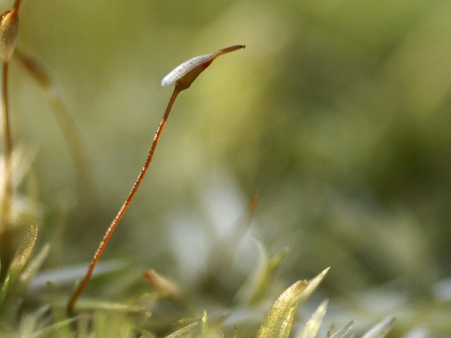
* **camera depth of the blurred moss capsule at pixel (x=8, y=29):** 3.8 cm.
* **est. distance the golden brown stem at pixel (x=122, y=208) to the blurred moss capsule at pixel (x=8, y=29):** 0.9 cm.
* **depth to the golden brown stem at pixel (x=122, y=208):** 3.9 cm.
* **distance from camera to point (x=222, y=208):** 5.3 cm.
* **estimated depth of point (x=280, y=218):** 5.4 cm.
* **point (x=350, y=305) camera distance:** 4.7 cm.
